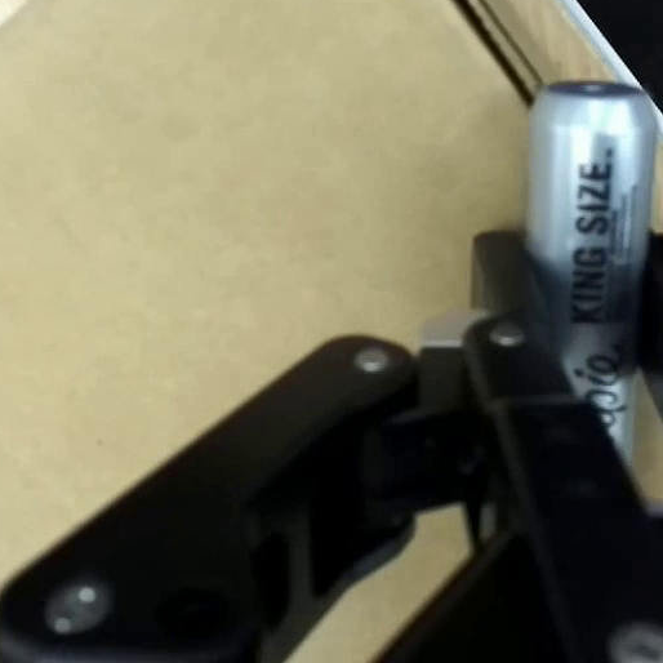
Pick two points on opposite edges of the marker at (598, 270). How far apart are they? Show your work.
Physical span ≈ 1.7 cm
Edges: (534, 267), (639, 272)
Apparent span = √((639 − 534)² + (272 − 267)²) = 105 px
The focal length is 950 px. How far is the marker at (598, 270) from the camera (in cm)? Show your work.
Depth = focal length × physical span ÷ apparent span = 950 × 1.7 ÷ 105 = 15.4 cm
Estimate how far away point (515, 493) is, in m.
0.09
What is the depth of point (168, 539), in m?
0.09
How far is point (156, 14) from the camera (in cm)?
16.5
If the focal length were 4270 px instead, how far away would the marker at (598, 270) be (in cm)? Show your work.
Depth = focal length × physical span ÷ apparent span = 4270 × 1.7 ÷ 105 = 69.1 cm
